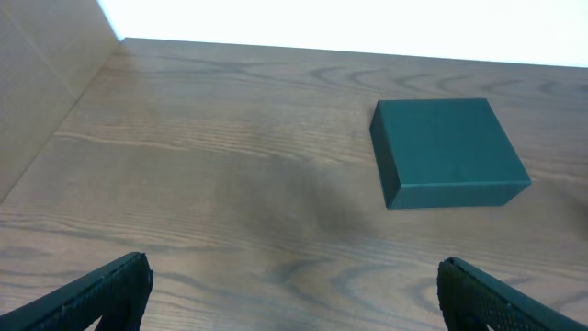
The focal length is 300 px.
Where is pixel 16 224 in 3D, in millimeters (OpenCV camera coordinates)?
(-467, 98, 493)

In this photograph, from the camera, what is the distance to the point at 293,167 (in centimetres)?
55.8

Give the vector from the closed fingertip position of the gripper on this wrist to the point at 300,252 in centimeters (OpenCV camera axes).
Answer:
(0.9, 10.2, 37.2)

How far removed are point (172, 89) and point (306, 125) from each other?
12.71 inches

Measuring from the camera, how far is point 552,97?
661 mm

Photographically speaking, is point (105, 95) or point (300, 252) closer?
point (300, 252)

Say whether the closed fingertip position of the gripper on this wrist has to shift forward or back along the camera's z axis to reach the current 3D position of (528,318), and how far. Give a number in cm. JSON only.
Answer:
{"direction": "back", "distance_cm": 3.6}

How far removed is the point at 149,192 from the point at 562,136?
811mm

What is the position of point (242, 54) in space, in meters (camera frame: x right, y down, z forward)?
(-0.135, -0.279, 0.748)

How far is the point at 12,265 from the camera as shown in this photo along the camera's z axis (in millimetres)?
456

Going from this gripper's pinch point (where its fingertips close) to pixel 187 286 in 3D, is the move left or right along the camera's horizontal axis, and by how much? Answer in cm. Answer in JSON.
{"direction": "left", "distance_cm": 15.9}

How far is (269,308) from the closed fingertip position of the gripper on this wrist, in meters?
0.369

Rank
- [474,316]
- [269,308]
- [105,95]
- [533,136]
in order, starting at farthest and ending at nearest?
1. [105,95]
2. [533,136]
3. [269,308]
4. [474,316]

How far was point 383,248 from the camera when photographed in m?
0.471

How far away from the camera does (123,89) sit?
0.680 meters

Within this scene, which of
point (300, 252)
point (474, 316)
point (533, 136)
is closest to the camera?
point (474, 316)

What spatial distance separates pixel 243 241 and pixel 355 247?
0.179 metres

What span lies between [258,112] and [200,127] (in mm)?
123

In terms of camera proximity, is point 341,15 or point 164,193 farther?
point 341,15

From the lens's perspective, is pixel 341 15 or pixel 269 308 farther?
pixel 341 15

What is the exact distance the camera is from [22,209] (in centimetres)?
50.8

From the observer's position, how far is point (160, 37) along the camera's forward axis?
0.778 m

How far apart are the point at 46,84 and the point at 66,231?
30.2cm

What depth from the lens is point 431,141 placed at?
48.3cm

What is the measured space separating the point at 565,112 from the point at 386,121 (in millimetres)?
446

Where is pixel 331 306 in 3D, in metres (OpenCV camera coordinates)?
(0.050, 0.200, 0.423)

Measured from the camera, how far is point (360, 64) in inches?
28.51
